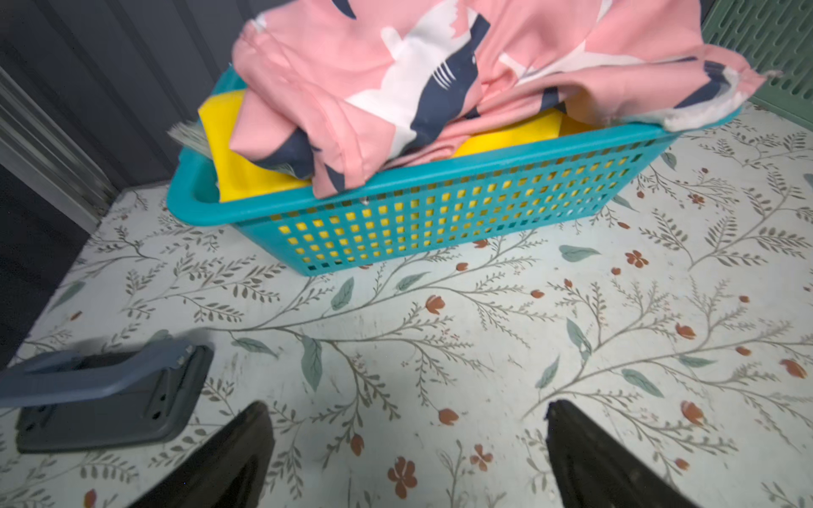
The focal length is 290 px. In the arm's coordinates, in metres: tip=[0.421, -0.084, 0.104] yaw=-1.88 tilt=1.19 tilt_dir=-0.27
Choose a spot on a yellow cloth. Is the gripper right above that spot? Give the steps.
Yellow cloth: pixel (237, 167)
Going straight down, the gripper lands at: (421, 458)
Error right in the image ≈ -0.097 m
Error up in the image ≈ 0.121 m
Image right, in the arm's axes = (cos(yaw), sin(yaw)) = (cos(-1.88), sin(-1.88)) = (-0.304, -0.953)
Image up, in the arm's axes = (-sin(yaw), cos(yaw)) = (0.953, -0.304)
Move = error right · image right + error up · image up = -0.097 · (-0.304, -0.953) + 0.121 · (0.953, -0.304) = (0.145, 0.056) m
New position = tip + move = (0.421, -0.084) + (0.145, 0.056) = (0.566, -0.028) m
Length of the move = √(0.145² + 0.056²) = 0.155 m
Lined up (within 0.02 m)? 0.155 ≥ 0.02, so no
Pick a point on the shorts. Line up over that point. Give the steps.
Shorts: pixel (396, 66)
Going straight down, the gripper lands at: (421, 458)
Error right in the image ≈ 0.001 m
Error up in the image ≈ 0.139 m
Image right, in the arm's axes = (cos(yaw), sin(yaw)) = (cos(-1.88), sin(-1.88)) = (-0.304, -0.953)
Image up, in the arm's axes = (-sin(yaw), cos(yaw)) = (0.953, -0.304)
Move = error right · image right + error up · image up = 0.001 · (-0.304, -0.953) + 0.139 · (0.953, -0.304) = (0.132, -0.043) m
New position = tip + move = (0.421, -0.084) + (0.132, -0.043) = (0.553, -0.127) m
Length of the move = √(0.132² + (-0.043)²) = 0.139 m
Lined up already (within 0.02 m)? 0.139 ≥ 0.02, so no
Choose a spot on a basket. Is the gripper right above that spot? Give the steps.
Basket: pixel (440, 211)
Going straight down, the gripper lands at: (421, 458)
Error right in the image ≈ 0.021 m
Error up in the image ≈ 0.127 m
Image right, in the arm's axes = (cos(yaw), sin(yaw)) = (cos(-1.88), sin(-1.88)) = (-0.304, -0.953)
Image up, in the arm's axes = (-sin(yaw), cos(yaw)) = (0.953, -0.304)
Move = error right · image right + error up · image up = 0.021 · (-0.304, -0.953) + 0.127 · (0.953, -0.304) = (0.115, -0.059) m
New position = tip + move = (0.421, -0.084) + (0.115, -0.059) = (0.536, -0.143) m
Length of the move = √(0.115² + (-0.059)²) = 0.129 m
Lined up (within 0.02 m)? 0.129 ≥ 0.02, so no
